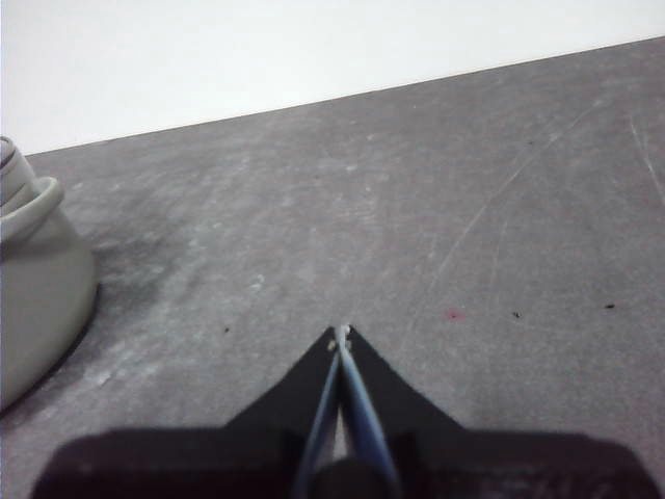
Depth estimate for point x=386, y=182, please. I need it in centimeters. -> ~47.3 centimetres
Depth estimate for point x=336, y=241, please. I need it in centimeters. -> ~40.1 centimetres
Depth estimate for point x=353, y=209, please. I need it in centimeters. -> ~44.2 centimetres
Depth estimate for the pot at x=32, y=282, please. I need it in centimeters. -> ~29.8 centimetres
